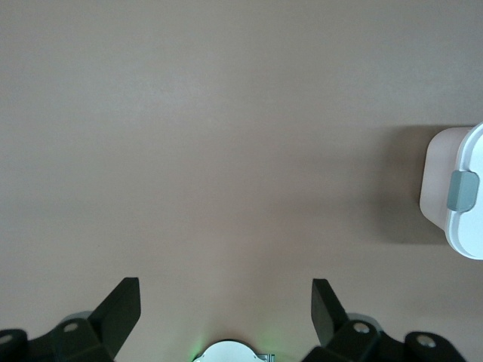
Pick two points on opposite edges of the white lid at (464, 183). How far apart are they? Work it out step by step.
Real span ~ 19.5 cm
Edge pixels: (464, 139), (464, 255)
Apparent span = 255 - 139 = 116 px
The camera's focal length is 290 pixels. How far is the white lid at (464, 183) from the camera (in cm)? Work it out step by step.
Distance from the camera = focal length * real span / apparent span = 290 * 19.5 / 116 = 48.8 cm
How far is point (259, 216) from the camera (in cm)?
64.3
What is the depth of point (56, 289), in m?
0.693
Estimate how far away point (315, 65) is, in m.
0.576
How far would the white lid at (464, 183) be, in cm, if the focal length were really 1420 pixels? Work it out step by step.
Distance from the camera = focal length * real span / apparent span = 1420 * 19.5 / 116 = 238.7 cm
